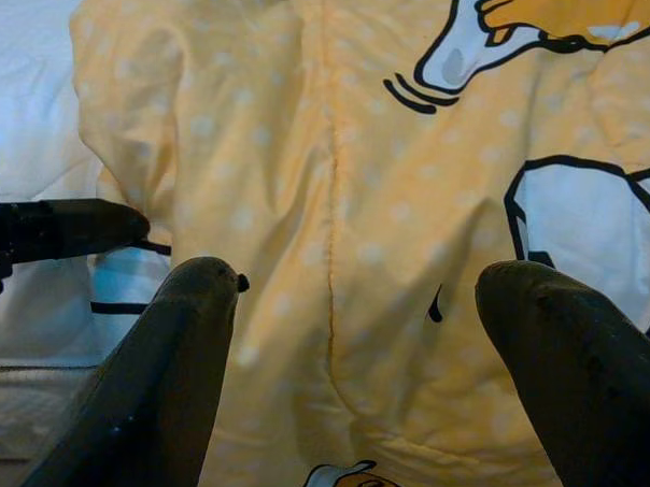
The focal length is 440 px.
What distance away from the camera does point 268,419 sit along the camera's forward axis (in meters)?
0.225

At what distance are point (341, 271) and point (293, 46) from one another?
160 mm

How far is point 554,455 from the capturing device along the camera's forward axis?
7.8 cm

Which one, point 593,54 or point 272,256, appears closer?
point 272,256

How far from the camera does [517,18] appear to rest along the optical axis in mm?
292

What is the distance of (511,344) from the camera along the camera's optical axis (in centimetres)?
9.1

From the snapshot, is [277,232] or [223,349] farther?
[277,232]

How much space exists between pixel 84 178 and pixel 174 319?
0.235 m

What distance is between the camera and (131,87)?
0.788 feet

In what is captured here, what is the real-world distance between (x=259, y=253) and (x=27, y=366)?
175 millimetres

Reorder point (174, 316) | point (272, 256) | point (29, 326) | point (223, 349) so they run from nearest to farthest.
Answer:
point (174, 316)
point (223, 349)
point (272, 256)
point (29, 326)

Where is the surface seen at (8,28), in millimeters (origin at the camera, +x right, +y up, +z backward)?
(-277, 188, -383)

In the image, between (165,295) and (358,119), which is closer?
(165,295)

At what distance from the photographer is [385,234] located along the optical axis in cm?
20.4

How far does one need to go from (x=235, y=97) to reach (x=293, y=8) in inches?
4.88

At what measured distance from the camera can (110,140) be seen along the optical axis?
23.7 cm

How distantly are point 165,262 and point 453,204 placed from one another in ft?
0.491

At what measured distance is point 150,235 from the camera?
238 mm

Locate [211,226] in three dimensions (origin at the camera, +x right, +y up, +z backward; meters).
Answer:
(-0.054, 0.008, -0.208)

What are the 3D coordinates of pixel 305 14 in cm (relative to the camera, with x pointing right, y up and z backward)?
(-1.4, 16.3, -30.9)

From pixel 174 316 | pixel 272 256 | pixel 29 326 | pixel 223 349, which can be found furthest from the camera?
pixel 29 326

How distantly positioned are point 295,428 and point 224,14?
0.251m

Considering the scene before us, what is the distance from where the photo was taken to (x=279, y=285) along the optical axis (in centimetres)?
20.5
